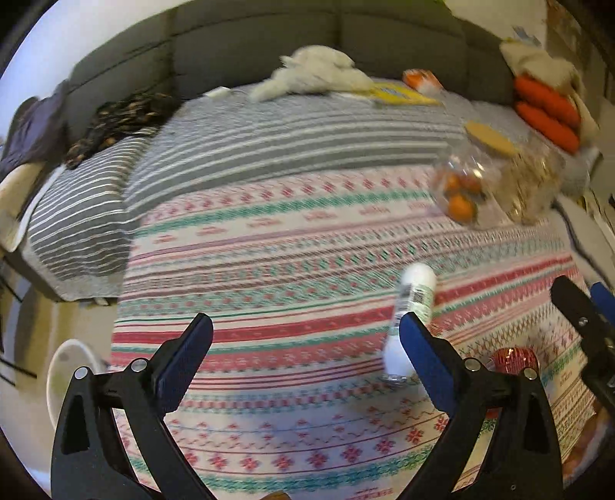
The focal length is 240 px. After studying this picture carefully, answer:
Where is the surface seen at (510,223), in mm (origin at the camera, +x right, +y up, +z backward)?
(340, 47, -287)

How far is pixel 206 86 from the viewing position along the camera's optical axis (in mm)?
587

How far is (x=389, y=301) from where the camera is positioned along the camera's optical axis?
0.744 feet

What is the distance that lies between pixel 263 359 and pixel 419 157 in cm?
38.5

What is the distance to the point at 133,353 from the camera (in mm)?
191

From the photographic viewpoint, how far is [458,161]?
23.5 centimetres

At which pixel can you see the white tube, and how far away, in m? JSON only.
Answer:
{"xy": [418, 287], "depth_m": 0.199}

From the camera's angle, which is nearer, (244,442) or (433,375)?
(433,375)

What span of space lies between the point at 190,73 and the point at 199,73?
3.7 centimetres

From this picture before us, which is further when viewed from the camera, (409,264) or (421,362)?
(409,264)

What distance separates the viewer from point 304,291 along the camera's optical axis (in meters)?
0.237

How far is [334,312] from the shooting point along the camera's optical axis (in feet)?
0.733

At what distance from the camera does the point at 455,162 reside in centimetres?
23.7

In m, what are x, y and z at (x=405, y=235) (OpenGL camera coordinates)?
(0.121, 0.020, -0.277)

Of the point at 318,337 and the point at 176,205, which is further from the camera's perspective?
the point at 176,205

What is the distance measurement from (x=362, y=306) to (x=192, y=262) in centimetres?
19.9

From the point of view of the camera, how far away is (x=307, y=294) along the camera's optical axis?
0.235m

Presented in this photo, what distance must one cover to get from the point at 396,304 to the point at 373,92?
503 millimetres
